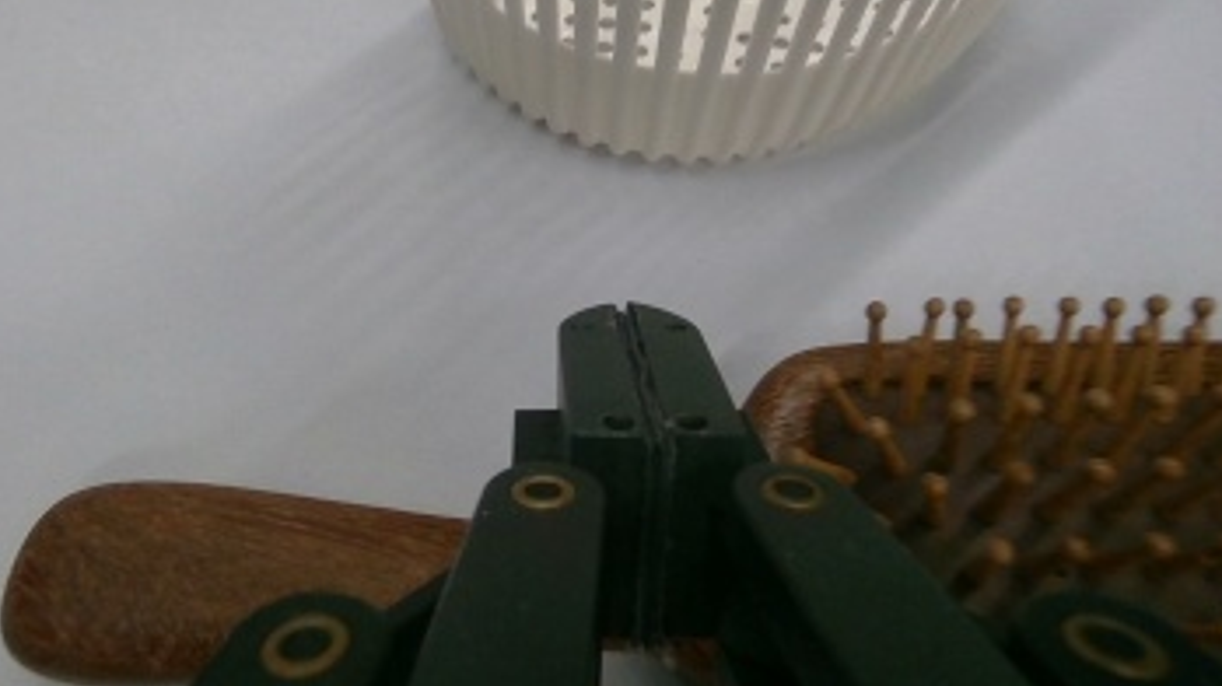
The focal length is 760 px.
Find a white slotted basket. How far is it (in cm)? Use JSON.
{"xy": [695, 33], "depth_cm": 14.3}
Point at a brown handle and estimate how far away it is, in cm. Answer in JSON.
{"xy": [152, 561], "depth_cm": 11.6}
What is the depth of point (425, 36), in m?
0.192
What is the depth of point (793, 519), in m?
0.065
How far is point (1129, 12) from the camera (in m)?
0.195
